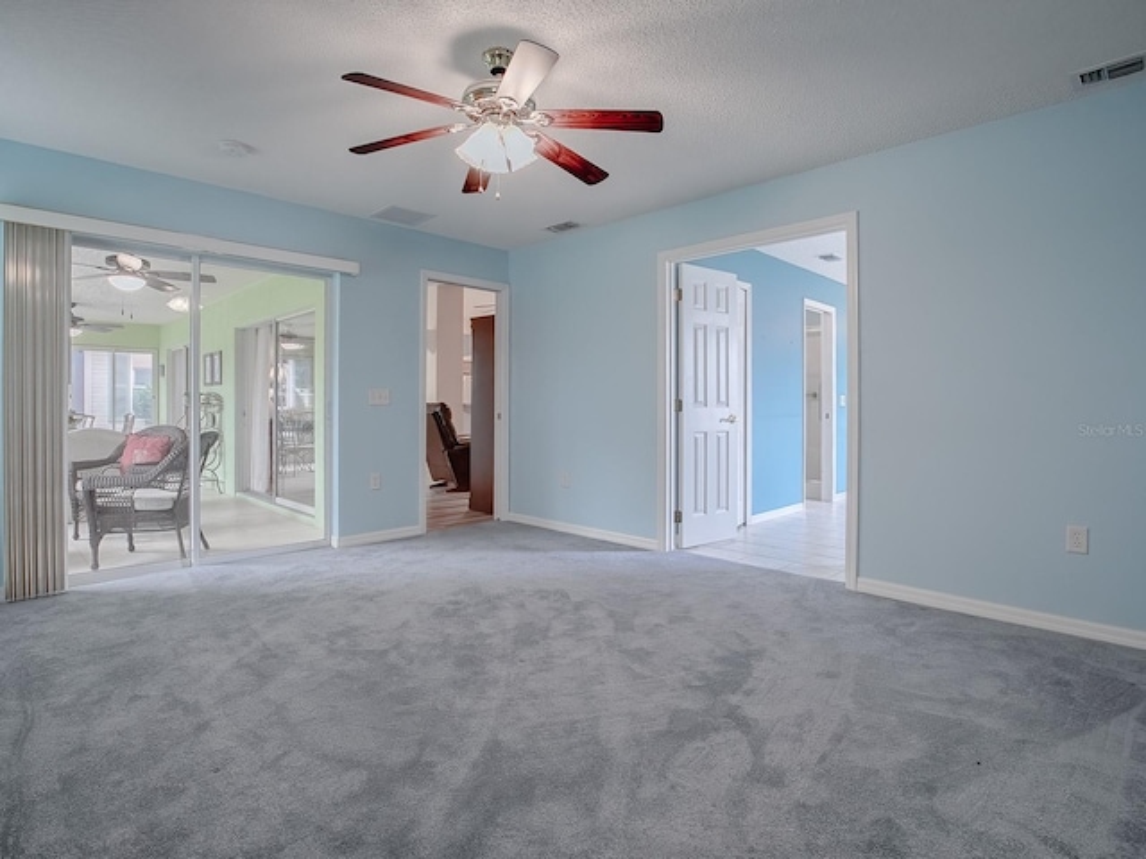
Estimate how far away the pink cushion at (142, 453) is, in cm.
403.9
